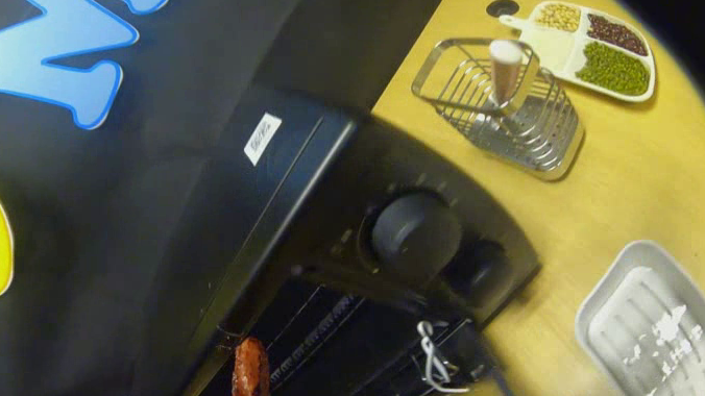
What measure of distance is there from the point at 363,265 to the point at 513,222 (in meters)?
0.108

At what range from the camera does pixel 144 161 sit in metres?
0.380

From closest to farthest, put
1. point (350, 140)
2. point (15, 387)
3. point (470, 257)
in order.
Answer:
point (350, 140) < point (470, 257) < point (15, 387)

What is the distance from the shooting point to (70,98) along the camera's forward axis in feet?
1.002

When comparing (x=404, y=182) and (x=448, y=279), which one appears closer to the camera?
(x=404, y=182)

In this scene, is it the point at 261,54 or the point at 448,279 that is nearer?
the point at 448,279

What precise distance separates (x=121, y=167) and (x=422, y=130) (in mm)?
384

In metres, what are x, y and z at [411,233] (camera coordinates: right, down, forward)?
(0.023, 0.014, 0.126)

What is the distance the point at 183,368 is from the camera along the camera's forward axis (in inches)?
5.55

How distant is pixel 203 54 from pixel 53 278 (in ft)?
1.521

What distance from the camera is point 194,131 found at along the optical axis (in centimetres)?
39.2

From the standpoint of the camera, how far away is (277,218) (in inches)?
4.91

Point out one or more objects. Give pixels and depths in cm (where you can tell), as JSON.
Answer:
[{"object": "ribbed metal pan", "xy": [658, 349]}, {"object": "wire basket", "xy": [506, 110]}, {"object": "boxy black electric oven", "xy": [324, 201], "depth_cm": 12.0}]

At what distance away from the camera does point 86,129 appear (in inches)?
13.07

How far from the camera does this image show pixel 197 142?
39.8 centimetres

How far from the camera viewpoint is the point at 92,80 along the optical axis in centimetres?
31.2

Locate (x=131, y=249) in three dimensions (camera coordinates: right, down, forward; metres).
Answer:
(-0.328, 0.077, 0.413)

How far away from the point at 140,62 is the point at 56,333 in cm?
54.7
